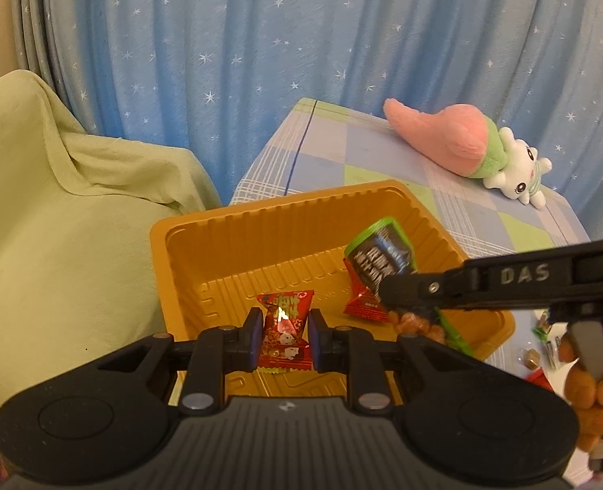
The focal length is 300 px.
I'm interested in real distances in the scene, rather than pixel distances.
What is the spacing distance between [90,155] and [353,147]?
788 mm

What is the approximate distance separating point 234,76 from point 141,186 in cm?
40.6

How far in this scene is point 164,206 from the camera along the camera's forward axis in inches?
31.35

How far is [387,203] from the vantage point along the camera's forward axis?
333 millimetres

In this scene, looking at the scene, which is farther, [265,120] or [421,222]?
[265,120]

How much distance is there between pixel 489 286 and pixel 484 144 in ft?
1.441

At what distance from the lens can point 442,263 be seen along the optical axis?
11.31 inches

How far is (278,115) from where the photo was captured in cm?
74.0

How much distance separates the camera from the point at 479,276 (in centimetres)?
11.4

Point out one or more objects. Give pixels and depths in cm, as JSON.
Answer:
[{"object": "red candy wrapper", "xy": [283, 314], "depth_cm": 15.0}]

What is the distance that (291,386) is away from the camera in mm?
224

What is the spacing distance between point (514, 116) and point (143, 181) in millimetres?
1032

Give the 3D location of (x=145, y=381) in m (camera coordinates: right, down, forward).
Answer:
(-0.038, 0.034, 0.062)

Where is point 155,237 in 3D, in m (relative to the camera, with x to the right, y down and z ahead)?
(-0.117, -0.006, 0.223)

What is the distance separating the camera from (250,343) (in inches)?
3.98

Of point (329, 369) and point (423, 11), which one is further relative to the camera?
point (423, 11)

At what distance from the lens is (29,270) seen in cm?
55.8

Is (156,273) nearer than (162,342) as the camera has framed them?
No
